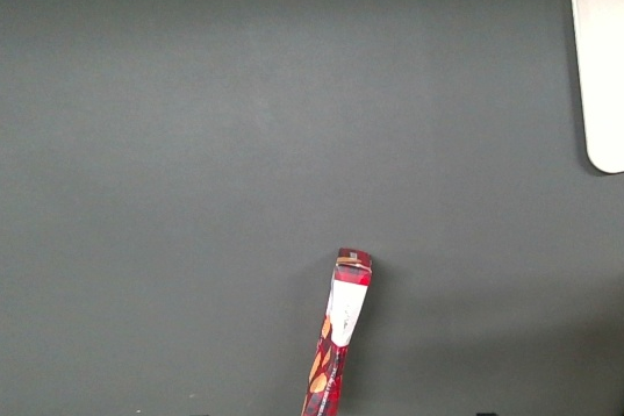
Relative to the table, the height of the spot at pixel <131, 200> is 0.0 centimetres.
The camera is 59.0 centimetres above the table.
